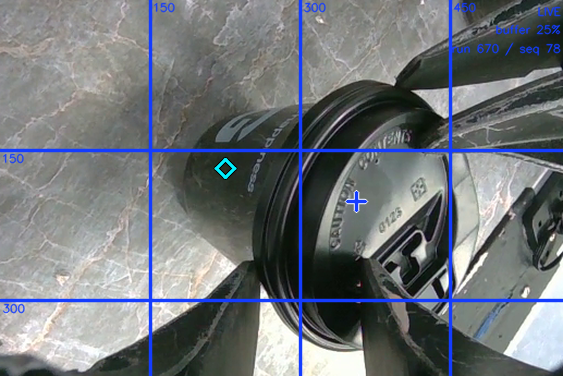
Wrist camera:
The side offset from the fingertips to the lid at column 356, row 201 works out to 0.6 in to the right.
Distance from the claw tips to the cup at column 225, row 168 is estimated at 1.9 in.
